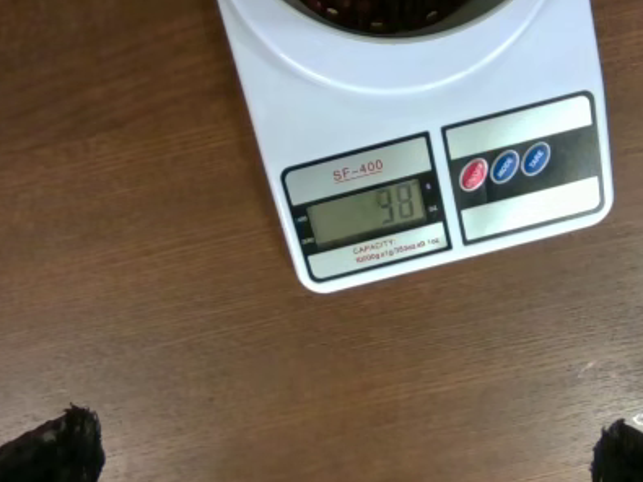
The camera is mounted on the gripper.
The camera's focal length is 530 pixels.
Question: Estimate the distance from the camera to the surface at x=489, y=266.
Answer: 10.3 inches

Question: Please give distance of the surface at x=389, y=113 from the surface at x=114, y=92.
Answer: 5.2 inches

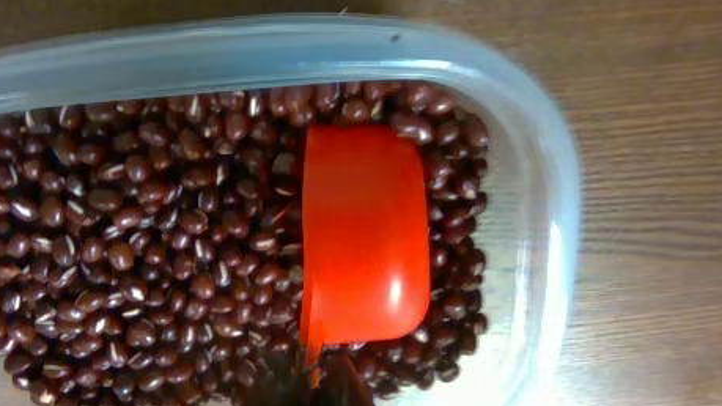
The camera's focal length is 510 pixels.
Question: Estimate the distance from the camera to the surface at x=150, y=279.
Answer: 5.2 inches

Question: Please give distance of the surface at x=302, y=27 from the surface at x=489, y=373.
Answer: 7.2 inches

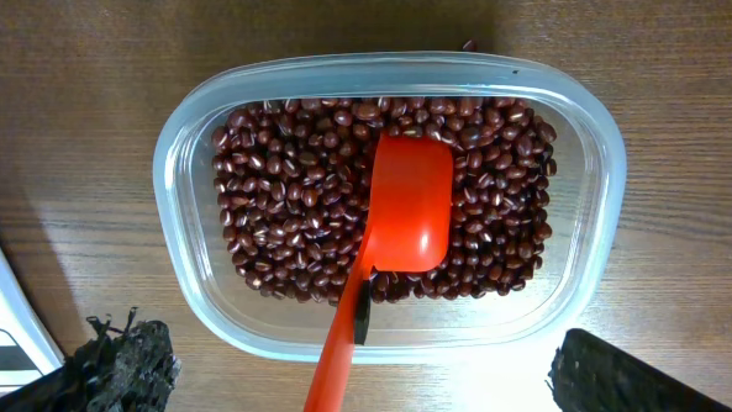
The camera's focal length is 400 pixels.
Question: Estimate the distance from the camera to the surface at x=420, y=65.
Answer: 4.7 inches

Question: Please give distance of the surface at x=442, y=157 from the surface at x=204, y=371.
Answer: 9.1 inches

